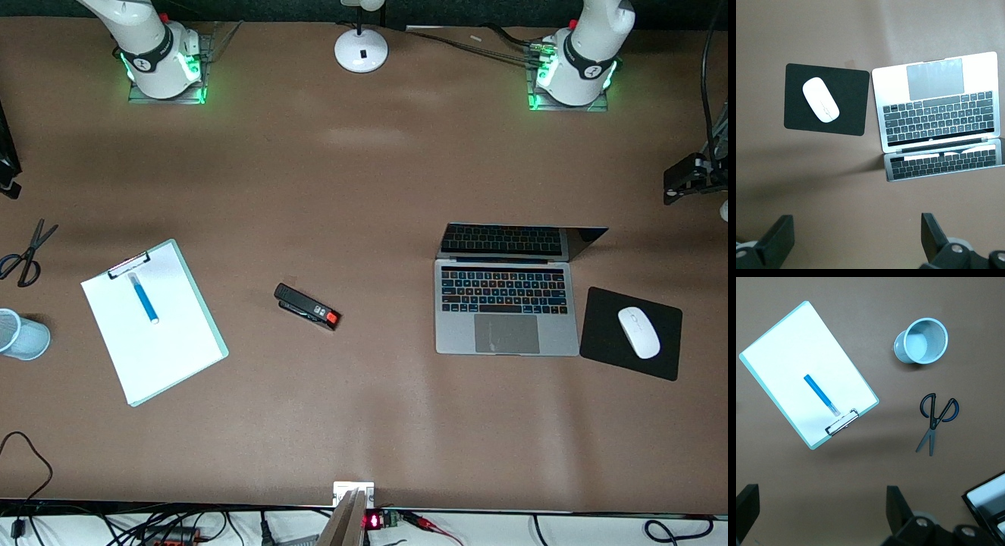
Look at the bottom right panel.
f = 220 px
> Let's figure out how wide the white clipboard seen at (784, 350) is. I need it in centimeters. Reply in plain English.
The real width of the white clipboard seen at (784, 350) is roughly 30.4 cm.
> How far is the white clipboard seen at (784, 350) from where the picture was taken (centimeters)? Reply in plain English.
The camera is separated from the white clipboard seen at (784, 350) by 53.9 cm.
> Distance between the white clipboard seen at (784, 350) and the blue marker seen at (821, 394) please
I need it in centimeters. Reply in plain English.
Taking depth into account, the white clipboard seen at (784, 350) and the blue marker seen at (821, 394) are 14.4 cm apart.
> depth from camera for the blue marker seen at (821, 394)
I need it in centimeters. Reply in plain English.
The camera sees the blue marker seen at (821, 394) at a depth of 54.3 cm.
